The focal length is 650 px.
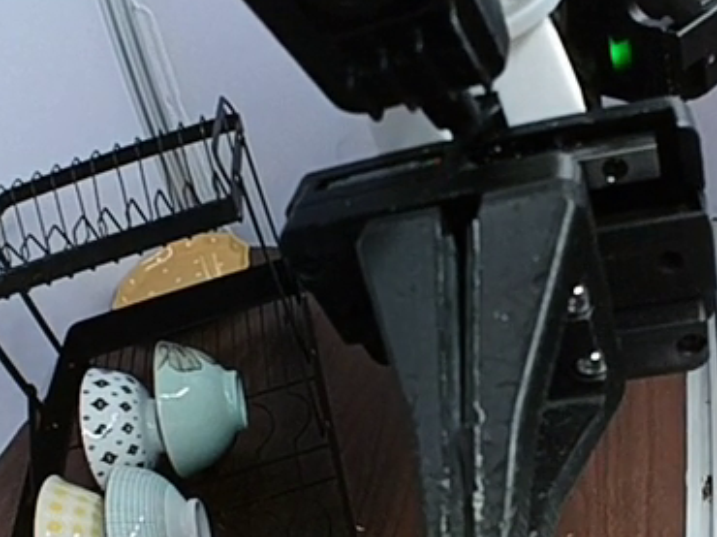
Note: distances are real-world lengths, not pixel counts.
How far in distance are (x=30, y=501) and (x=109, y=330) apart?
0.249m

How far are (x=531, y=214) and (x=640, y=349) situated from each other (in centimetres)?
5.4

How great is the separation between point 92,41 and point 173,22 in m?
0.113

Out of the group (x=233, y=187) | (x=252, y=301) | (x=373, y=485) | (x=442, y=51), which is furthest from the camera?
(x=252, y=301)

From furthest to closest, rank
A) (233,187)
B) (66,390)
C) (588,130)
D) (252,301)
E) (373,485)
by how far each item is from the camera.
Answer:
1. (252,301)
2. (66,390)
3. (373,485)
4. (233,187)
5. (588,130)

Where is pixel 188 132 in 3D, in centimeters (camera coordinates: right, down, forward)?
(-16.5, -12.8, 60.8)

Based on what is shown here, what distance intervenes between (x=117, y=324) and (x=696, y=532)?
2.030 ft

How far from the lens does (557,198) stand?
0.118 metres

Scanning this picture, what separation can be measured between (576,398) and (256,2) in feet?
0.344

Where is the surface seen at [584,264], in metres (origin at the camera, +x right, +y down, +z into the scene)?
(0.043, -0.001, 0.119)

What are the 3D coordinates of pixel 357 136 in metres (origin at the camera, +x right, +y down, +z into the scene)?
(-0.003, -0.165, 0.808)

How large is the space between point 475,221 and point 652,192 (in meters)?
0.043

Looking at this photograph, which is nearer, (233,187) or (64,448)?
(233,187)

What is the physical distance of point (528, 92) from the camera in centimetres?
13.6

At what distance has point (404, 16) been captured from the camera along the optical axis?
0.097 meters

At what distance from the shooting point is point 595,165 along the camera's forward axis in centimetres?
13.1

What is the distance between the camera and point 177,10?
31.45 inches

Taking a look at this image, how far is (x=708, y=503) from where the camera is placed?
1.358 feet

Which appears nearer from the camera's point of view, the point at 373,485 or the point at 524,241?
the point at 524,241

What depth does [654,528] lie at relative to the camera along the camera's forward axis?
1.351 ft

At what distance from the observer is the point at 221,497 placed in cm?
53.2

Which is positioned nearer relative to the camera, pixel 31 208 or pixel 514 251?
pixel 514 251

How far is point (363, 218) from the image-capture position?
14.2 cm
